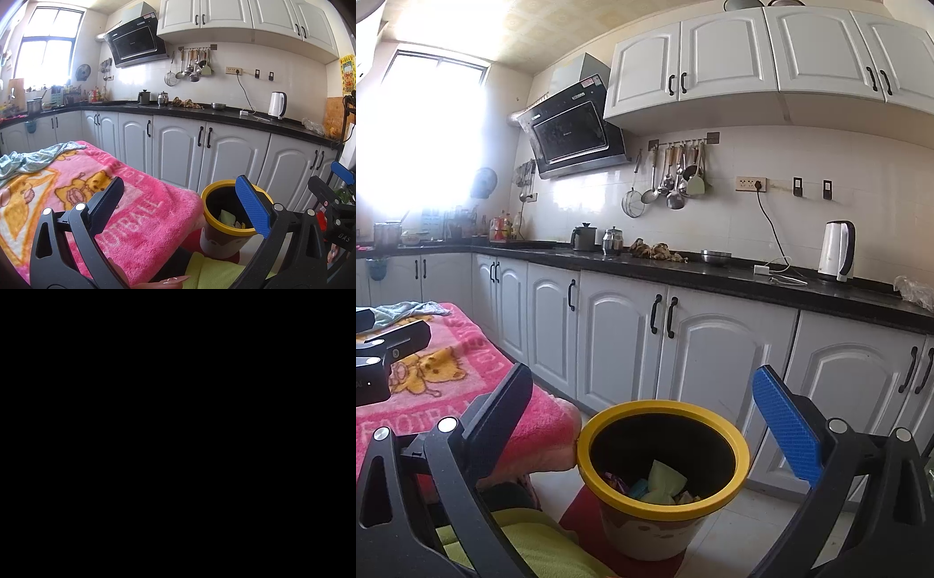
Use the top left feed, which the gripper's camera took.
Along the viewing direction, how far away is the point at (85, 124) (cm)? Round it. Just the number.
149
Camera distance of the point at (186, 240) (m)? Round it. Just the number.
0.48
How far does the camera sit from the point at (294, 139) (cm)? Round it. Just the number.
58
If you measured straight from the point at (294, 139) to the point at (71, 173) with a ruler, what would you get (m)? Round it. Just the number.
1.09
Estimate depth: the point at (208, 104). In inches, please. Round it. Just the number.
51
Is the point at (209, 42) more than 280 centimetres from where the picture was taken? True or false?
False
